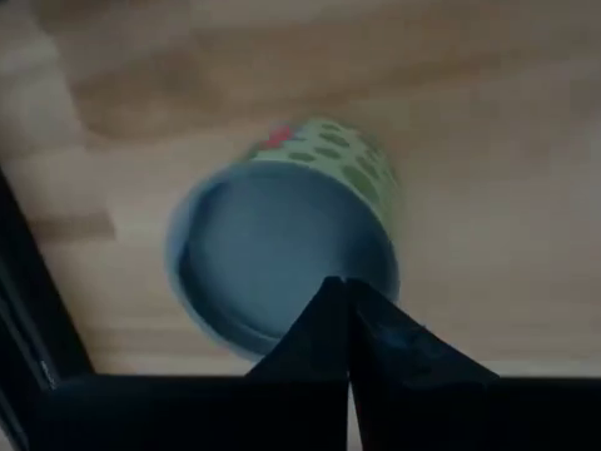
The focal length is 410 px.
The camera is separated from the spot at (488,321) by 153 mm.
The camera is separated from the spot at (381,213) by 110 mm.
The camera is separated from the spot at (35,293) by 217 mm.
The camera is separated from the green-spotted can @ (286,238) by 112 mm.
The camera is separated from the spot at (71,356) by 232 mm.
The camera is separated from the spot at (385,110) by 134 mm.
